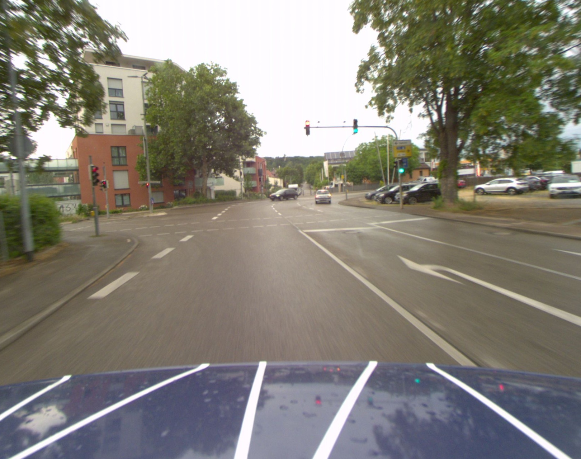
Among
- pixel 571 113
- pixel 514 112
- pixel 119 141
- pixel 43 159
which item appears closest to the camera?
pixel 43 159

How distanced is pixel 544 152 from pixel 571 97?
2863 mm

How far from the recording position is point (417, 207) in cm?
2201

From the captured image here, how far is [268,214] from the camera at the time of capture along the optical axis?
2246cm

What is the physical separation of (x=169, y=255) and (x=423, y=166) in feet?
235

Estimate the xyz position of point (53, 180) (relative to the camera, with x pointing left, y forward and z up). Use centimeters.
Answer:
(2628, 3353, 539)

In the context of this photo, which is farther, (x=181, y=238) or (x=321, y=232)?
(x=321, y=232)

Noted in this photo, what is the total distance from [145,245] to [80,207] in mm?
27519

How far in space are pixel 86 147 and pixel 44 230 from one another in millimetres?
30988

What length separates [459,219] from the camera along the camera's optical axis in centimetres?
1537

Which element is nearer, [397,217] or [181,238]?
[181,238]

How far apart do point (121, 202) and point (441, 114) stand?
3479 cm

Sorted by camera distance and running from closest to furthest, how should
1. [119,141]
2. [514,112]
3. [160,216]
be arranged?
[514,112] < [160,216] < [119,141]

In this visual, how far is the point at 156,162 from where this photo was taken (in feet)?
111

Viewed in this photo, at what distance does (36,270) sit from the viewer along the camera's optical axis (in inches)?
285

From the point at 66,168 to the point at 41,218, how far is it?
31048 millimetres

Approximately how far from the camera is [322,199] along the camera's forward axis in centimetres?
3308

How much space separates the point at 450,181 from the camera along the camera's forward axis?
18.9m

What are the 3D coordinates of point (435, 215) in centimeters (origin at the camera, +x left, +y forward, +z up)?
(-728, 1730, 76)

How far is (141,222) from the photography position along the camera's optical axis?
20431 millimetres

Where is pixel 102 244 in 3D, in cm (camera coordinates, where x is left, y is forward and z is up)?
(678, 1127, -54)

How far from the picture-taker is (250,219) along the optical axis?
1923cm

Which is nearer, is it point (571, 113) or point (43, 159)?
point (43, 159)
